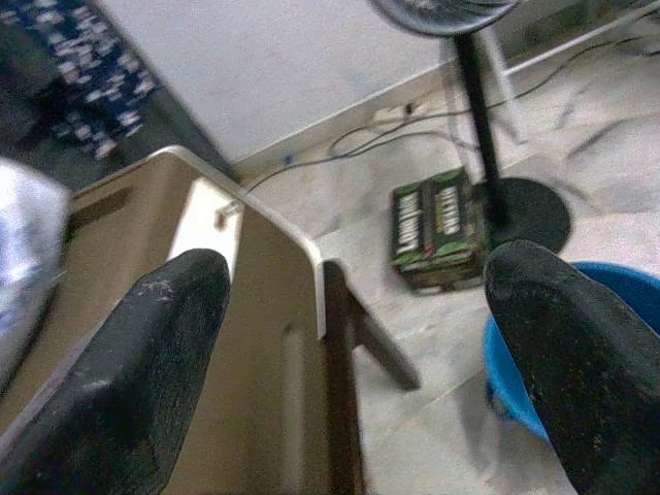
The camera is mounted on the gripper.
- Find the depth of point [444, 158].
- about 119.9 cm
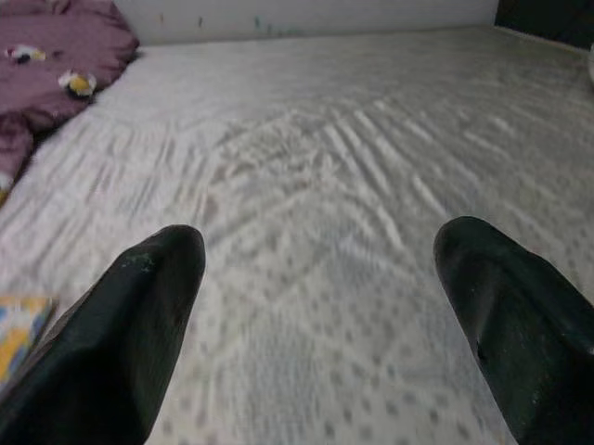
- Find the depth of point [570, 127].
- about 60.0 cm
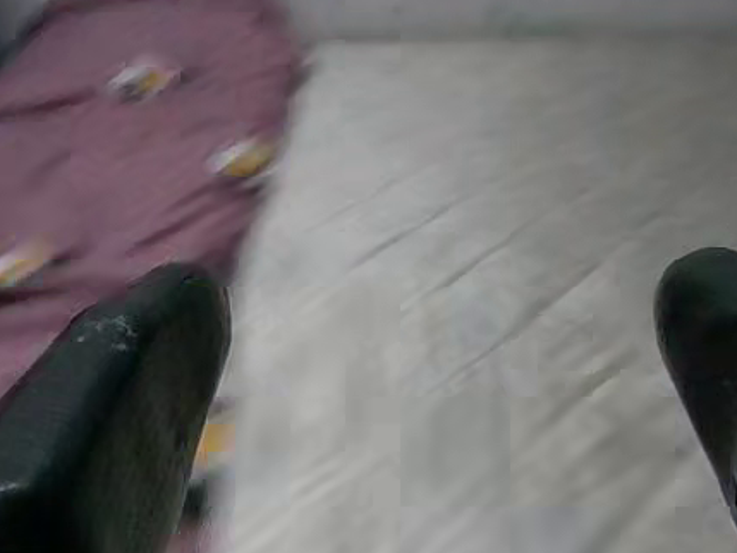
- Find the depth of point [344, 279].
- about 74.0 cm
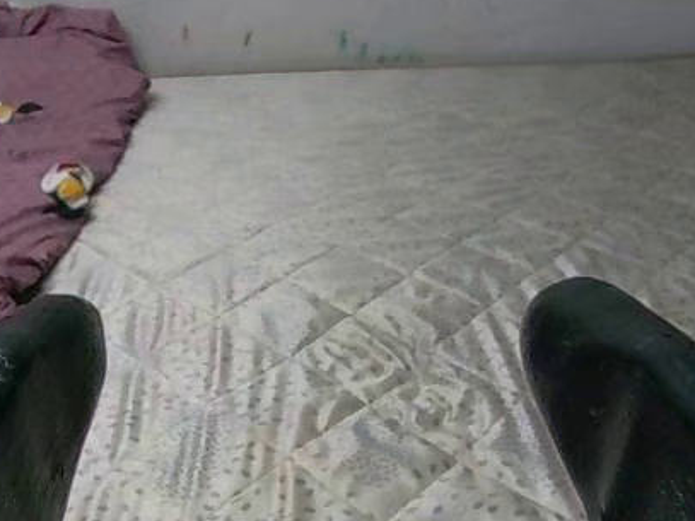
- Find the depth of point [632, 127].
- about 110.6 cm
